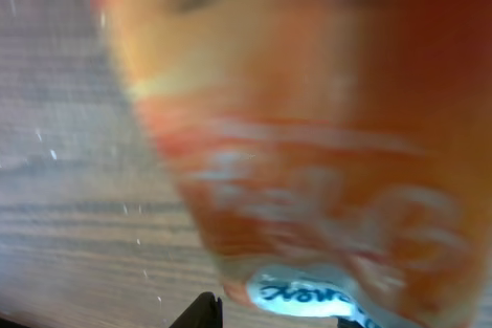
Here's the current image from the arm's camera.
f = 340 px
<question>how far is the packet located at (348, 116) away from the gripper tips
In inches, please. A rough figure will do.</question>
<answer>2 in.</answer>
